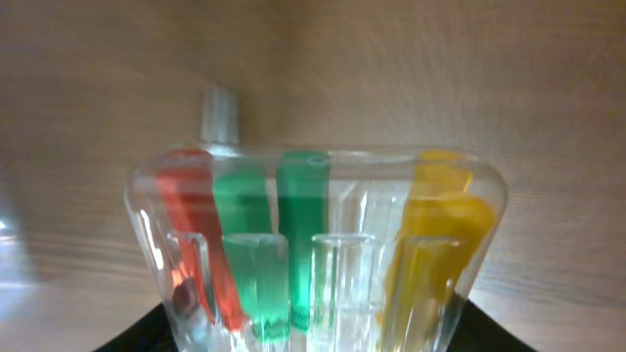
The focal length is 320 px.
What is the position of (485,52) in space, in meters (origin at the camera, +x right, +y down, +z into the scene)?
(0.091, -0.063, 0.163)

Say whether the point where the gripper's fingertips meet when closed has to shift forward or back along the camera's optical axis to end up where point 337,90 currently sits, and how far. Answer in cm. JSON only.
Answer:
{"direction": "forward", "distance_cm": 7.8}

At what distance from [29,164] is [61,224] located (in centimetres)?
4.4

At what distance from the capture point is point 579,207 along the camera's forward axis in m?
0.20

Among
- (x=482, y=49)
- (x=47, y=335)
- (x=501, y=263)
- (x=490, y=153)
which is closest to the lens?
(x=482, y=49)

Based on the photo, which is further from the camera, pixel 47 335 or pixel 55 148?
pixel 47 335

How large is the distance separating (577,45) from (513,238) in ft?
0.38

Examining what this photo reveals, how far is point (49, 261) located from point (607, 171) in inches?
14.66

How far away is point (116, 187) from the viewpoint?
20.2cm

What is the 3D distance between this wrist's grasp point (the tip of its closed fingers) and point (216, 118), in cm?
12.2

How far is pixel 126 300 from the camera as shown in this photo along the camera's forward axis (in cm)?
23.9

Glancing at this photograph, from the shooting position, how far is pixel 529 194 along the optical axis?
0.19 metres

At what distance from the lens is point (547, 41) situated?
16.0cm

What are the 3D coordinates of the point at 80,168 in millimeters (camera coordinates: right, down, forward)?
(-144, -4, 197)

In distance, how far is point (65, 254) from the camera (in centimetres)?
22.4

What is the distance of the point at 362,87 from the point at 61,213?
0.21 meters

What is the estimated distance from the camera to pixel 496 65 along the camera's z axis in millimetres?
165

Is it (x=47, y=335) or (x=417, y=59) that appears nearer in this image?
(x=417, y=59)

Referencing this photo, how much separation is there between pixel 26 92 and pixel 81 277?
0.13 meters

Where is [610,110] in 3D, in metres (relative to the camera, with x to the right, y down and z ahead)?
(0.164, -0.035, 0.172)

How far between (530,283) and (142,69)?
28.3 cm

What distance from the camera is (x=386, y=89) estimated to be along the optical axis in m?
0.17

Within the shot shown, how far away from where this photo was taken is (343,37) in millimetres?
163

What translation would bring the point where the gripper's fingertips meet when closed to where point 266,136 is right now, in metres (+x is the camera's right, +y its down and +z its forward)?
(-0.025, -0.057, 0.090)

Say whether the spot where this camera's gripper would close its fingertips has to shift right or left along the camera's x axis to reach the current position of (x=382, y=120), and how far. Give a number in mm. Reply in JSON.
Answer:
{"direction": "right", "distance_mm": 41}

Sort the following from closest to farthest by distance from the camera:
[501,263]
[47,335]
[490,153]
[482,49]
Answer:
[482,49], [490,153], [501,263], [47,335]

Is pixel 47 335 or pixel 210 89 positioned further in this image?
pixel 47 335
